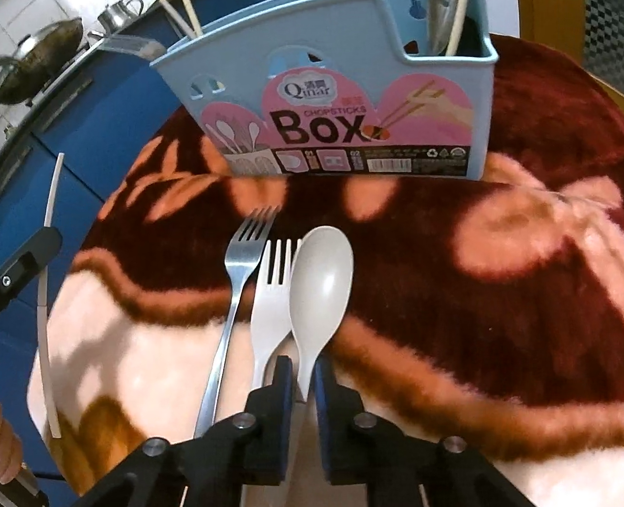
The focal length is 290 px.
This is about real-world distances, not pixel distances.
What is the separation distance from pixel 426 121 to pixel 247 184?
0.128m

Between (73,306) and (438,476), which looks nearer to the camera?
(438,476)

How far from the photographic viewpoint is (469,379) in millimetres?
97

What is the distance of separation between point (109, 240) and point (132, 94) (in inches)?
18.28

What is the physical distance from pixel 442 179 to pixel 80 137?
0.685 m

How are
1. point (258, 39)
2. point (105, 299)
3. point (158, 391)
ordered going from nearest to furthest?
1. point (258, 39)
2. point (158, 391)
3. point (105, 299)

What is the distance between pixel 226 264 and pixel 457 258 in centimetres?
12.3

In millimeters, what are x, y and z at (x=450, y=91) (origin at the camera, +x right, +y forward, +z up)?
(65, 113, 79)

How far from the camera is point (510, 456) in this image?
74mm

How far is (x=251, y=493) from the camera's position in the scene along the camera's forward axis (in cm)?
9.5

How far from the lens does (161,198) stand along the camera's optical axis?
23.7 cm

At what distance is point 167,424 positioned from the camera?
125 mm

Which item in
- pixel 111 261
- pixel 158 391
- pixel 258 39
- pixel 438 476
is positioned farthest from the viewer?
pixel 111 261

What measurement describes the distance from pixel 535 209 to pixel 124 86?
0.711 meters

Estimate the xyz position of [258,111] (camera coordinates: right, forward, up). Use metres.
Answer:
(-0.030, 0.154, 0.083)

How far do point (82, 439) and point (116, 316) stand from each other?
0.340 ft

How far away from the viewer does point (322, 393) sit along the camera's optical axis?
0.090 meters

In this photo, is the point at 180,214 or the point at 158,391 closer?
the point at 158,391

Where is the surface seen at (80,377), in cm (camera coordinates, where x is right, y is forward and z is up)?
(-18.5, 16.4, -9.2)

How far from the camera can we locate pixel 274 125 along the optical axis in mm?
161

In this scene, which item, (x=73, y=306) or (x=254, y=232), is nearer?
(x=254, y=232)

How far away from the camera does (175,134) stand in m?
0.314

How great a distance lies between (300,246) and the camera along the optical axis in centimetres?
13.7
